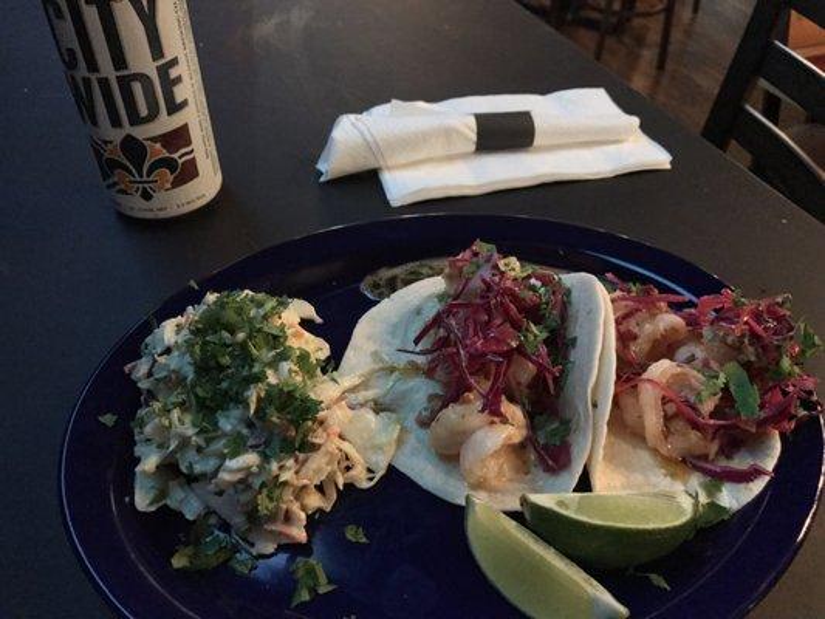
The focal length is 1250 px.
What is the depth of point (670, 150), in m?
0.67
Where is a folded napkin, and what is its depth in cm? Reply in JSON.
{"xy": [475, 138], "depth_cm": 64.6}
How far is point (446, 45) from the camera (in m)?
0.77
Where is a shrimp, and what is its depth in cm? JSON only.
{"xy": [666, 413], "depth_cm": 50.5}
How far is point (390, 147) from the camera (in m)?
0.64
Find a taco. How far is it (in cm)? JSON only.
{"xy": [488, 375], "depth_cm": 52.6}
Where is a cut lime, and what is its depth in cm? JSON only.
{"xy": [612, 525], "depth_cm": 45.0}
